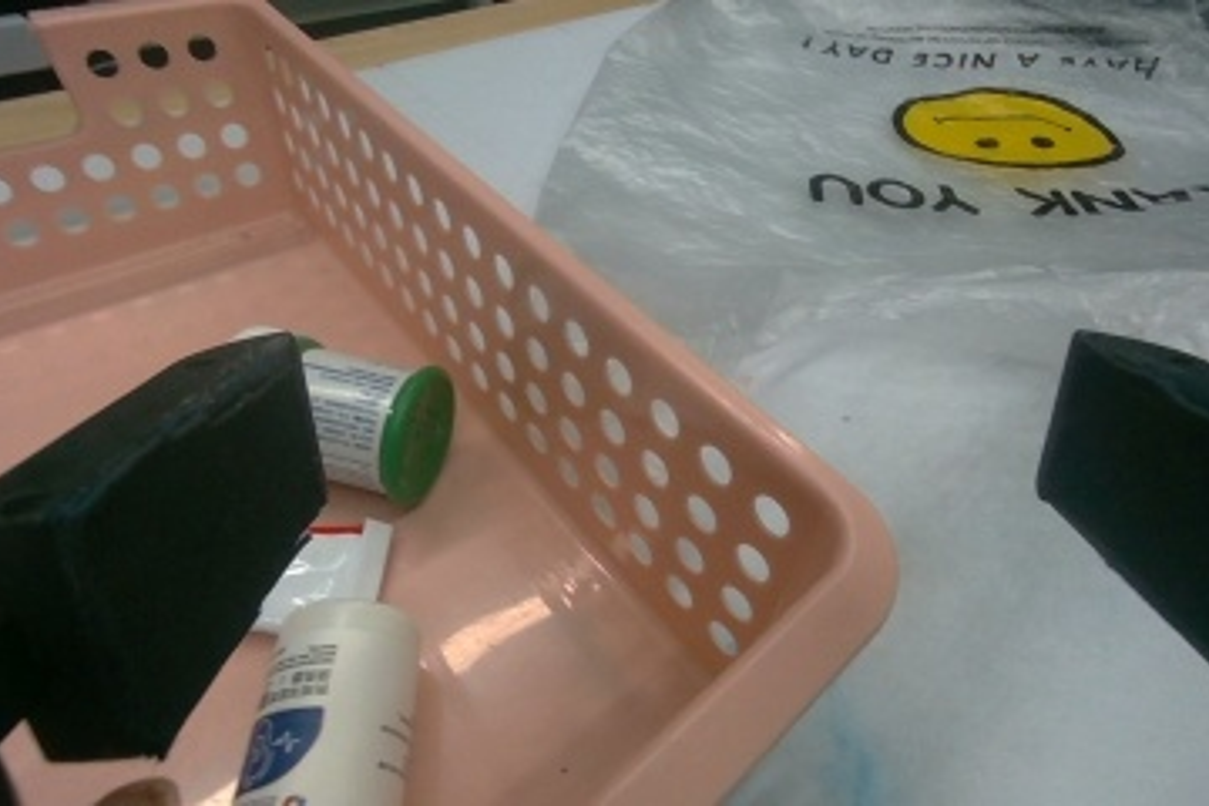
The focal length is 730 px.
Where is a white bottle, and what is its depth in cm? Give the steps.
Pixel: (330, 737)
Edges: (264, 700), (412, 712)
Size in the image = √((412 − 264)² + (712 − 700)²) = 148 px
Actual size ≈ 2.9 cm
Depth = focal length × actual size ÷ size in the image = 730 × 2.9 ÷ 148 = 14.3 cm
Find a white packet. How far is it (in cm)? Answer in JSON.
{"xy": [334, 569], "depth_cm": 18.6}
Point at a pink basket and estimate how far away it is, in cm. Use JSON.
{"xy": [643, 569], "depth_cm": 18.6}
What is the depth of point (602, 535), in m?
0.195
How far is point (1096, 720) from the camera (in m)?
0.184
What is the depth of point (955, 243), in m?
0.318
